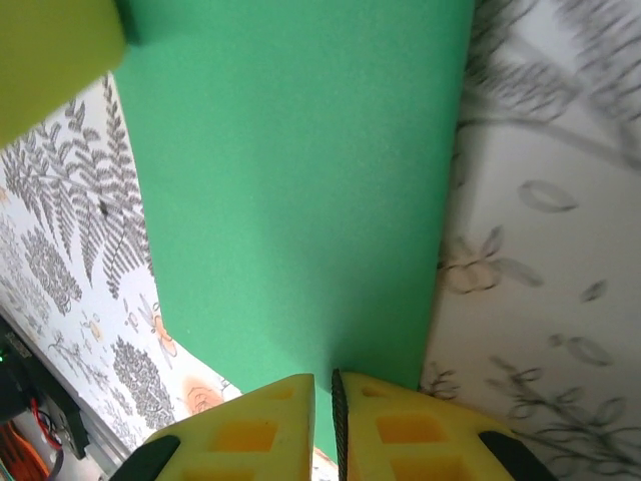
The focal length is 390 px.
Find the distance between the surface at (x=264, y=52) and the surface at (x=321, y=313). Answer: 5.3 cm
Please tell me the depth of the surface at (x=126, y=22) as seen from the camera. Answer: 8.5 cm
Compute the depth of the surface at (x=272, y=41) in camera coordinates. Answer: 6.6 cm
